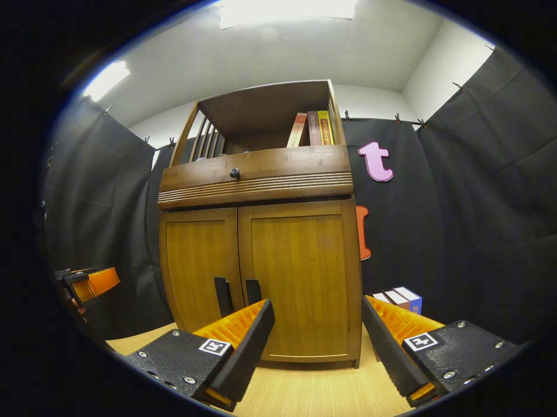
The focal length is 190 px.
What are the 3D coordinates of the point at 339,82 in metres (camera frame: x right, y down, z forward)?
(0.732, -1.984, 1.881)

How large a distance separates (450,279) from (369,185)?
34.14 inches

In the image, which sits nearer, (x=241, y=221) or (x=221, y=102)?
(x=241, y=221)

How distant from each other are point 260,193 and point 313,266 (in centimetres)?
23.9

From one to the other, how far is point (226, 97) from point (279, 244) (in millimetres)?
787

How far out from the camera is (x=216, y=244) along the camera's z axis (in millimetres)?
477

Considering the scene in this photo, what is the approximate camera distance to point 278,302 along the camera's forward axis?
1.363 feet

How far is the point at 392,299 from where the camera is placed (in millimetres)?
422

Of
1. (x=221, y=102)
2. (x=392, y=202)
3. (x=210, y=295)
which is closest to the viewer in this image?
(x=210, y=295)

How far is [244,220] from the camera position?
1.555 ft

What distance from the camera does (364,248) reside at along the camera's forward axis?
2.847 feet

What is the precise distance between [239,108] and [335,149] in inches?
24.79

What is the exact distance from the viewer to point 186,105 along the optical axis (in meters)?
1.843

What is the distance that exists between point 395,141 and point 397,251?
2.686 feet

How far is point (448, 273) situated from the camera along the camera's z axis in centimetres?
69.8

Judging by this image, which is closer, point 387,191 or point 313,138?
point 313,138

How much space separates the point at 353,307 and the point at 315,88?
0.925m

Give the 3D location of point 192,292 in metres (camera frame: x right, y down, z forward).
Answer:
(-0.269, 0.278, 0.461)

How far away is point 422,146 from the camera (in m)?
0.950

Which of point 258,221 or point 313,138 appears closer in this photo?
point 258,221

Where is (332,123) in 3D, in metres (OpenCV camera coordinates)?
(0.199, -0.387, 0.646)

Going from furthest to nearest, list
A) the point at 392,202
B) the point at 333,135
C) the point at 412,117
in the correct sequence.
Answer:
the point at 412,117 → the point at 392,202 → the point at 333,135

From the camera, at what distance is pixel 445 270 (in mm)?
712
